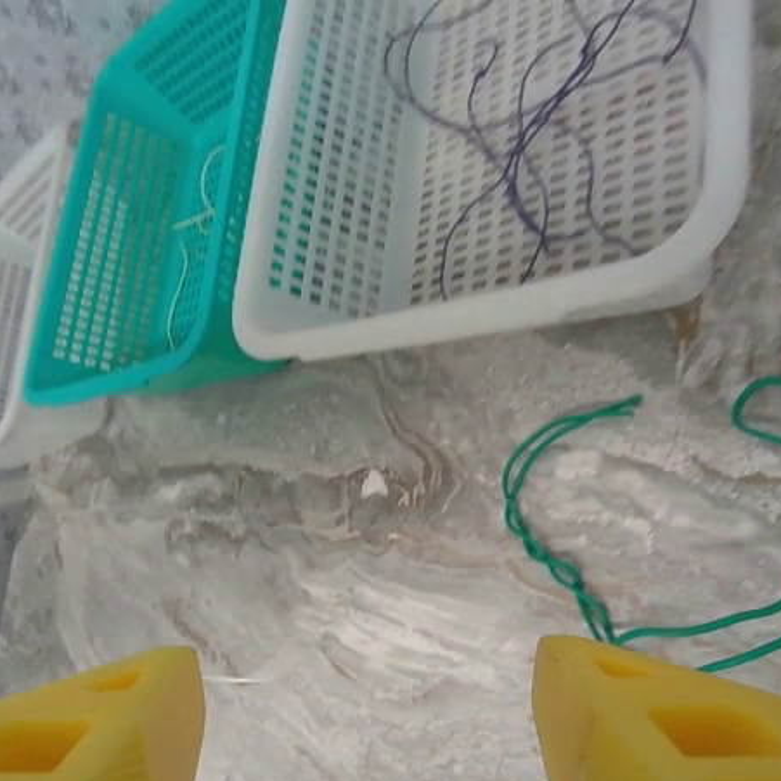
- forward distance from the jaw tips along the approach axis to the white basket seen at (362, 186): 15.6 inches
